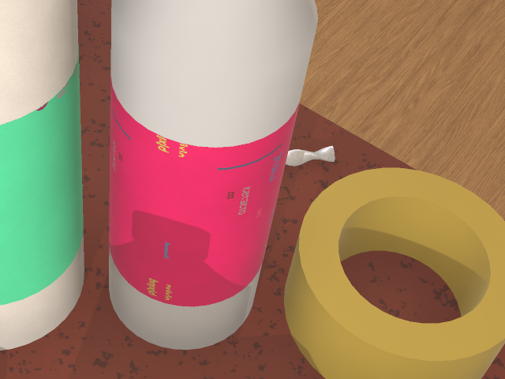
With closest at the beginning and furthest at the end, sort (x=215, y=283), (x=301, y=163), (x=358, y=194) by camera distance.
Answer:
(x=215, y=283) < (x=358, y=194) < (x=301, y=163)

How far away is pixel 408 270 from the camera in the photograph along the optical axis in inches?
19.86

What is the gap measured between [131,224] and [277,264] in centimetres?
12.3

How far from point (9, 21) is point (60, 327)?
7.89 inches

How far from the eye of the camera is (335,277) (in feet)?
1.431

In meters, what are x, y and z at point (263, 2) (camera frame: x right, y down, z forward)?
(0.004, -0.062, 0.307)

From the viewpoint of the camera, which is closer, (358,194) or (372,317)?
(372,317)

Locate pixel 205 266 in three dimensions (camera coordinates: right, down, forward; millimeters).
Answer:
(-21, 34, 401)

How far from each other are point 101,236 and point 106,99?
0.104m

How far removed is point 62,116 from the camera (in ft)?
1.164

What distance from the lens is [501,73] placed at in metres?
1.791

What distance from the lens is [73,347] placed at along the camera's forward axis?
44.9cm

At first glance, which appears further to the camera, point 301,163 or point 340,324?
point 301,163

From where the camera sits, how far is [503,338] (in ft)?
1.398

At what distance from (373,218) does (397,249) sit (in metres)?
0.035

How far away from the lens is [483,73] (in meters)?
1.783

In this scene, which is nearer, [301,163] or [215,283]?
[215,283]

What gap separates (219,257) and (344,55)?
4.624 feet

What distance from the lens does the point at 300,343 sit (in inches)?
18.15

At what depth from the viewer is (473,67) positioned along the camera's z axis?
5.875 ft

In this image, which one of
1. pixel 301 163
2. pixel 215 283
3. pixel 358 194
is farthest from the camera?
pixel 301 163

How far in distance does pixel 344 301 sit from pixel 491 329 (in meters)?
0.070

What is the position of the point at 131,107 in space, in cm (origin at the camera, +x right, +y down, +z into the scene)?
(-4.5, -3.0, 34.3)
